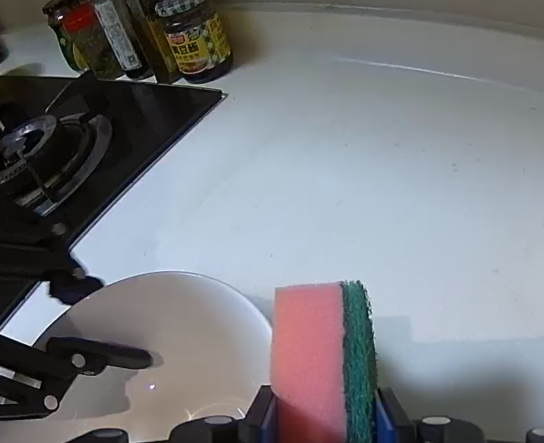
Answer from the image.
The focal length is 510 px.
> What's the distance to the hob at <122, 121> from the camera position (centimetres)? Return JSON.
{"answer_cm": 54.6}
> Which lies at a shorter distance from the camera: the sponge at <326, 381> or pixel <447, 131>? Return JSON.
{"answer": "sponge at <326, 381>"}
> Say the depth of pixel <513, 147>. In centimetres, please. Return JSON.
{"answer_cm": 35.7}
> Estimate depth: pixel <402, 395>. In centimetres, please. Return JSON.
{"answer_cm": 25.1}
